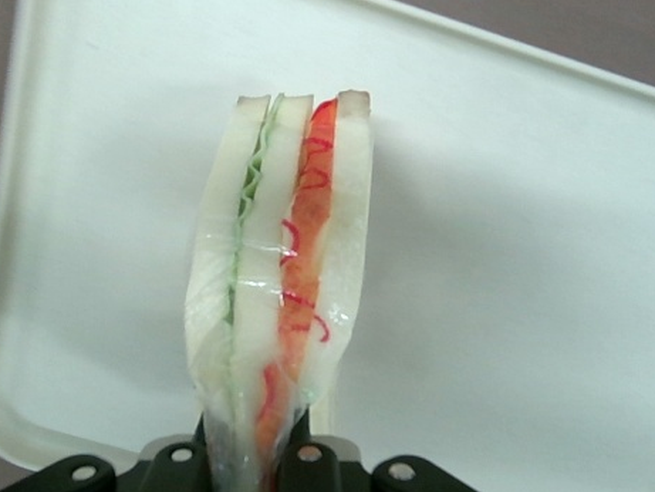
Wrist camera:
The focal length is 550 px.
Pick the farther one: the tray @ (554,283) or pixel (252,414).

the tray @ (554,283)

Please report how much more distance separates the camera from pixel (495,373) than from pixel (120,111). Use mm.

41 mm

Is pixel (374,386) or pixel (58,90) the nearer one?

pixel (58,90)

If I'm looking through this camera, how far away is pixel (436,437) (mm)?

287 mm

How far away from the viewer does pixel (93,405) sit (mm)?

283 mm

